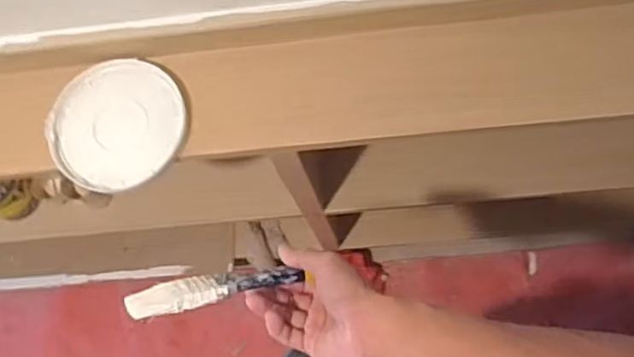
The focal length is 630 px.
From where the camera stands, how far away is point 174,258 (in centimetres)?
148.7

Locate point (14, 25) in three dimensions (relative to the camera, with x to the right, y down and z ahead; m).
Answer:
(-0.514, -0.260, 1.071)

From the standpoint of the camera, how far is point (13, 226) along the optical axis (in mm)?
1211

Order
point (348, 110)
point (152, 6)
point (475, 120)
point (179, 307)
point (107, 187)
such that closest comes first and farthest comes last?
point (179, 307) → point (107, 187) → point (152, 6) → point (348, 110) → point (475, 120)

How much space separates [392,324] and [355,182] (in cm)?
61.8

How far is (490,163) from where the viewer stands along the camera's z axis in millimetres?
1608

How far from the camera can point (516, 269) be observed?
1.545 meters

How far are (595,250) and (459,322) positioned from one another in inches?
47.56

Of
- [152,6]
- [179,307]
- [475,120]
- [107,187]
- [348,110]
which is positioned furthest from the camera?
[475,120]

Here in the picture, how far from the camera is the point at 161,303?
1.702 ft

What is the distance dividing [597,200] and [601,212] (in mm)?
31

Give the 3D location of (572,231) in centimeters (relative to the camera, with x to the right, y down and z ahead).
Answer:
(62.3, 12.8, 154.5)

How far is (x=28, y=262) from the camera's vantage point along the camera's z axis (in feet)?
5.153

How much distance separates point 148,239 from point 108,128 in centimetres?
72.8

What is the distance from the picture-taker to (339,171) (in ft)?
3.630

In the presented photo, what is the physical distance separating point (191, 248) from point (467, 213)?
0.662 m

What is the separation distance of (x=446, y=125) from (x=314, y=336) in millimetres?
1100

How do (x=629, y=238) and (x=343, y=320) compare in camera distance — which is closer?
(x=343, y=320)

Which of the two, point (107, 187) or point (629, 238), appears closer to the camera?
point (107, 187)

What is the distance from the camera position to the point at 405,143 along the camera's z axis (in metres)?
1.089

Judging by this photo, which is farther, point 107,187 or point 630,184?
point 630,184

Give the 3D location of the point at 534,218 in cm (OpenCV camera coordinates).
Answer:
(53.1, 9.7, 154.2)

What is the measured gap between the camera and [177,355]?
152.4 cm
